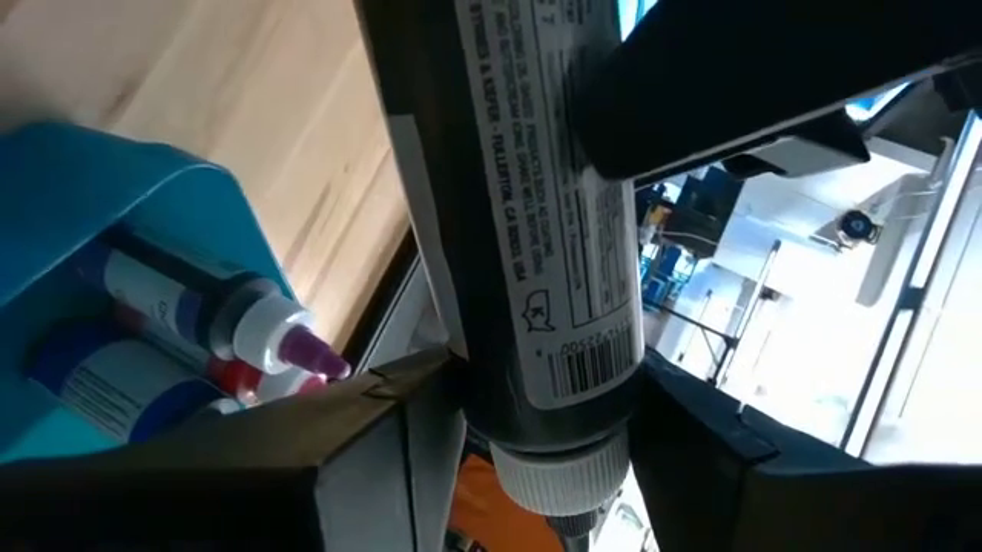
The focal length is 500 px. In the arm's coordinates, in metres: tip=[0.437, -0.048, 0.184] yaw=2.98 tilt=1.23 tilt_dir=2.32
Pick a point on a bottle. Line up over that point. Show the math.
Bottle: at (217, 304)
Spot straight below the gripper: (122, 185)
Gap right in the image ≈ -0.007 m, ignoring height (the point only appears right of the landing spot because of the viewpoint)
Gap up in the image ≈ -0.045 m
Image right, in the arm's axes = (cos(yaw), sin(yaw)) = (cos(2.98), sin(2.98)) = (-0.987, 0.161)
Image up, in the arm's axes = (-sin(yaw), cos(yaw)) = (-0.161, -0.987)
Move = gap right × image right + gap up × image up = -0.007 × (-0.987, 0.161) + (-0.045) × (-0.161, -0.987) = (0.014, 0.043) m
New position = tip + move = (0.437, -0.048) + (0.014, 0.043) = (0.451, -0.005) m
Length of the move = √(0.014² + 0.043²) = 0.045 m
Lined up to begin with (within 0.02 m)? 0.045 ≥ 0.02, so no
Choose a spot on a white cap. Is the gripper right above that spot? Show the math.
White cap: at (560, 485)
Spot straight below the gripper: (122, 185)
Gap right in the image ≈ -0.024 m, ignoring height (the point only appears right of the landing spot because of the viewpoint)
Gap up in the image ≈ 0.007 m, ignoring height (the point only appears below the landing spot because of the viewpoint)
Image right, in the arm's axes = (cos(yaw), sin(yaw)) = (cos(2.98), sin(2.98)) = (-0.987, 0.161)
Image up, in the arm's axes = (-sin(yaw), cos(yaw)) = (-0.161, -0.987)
Move = gap right × image right + gap up × image up = -0.024 × (-0.987, 0.161) + 0.007 × (-0.161, -0.987) = (0.023, -0.011) m
New position = tip + move = (0.437, -0.048) + (0.023, -0.011) = (0.460, -0.059) m
Length of the move = √(0.023² + (-0.011)²) = 0.025 m
Lined up (within 0.02 m)? 0.025 ≥ 0.02, so no
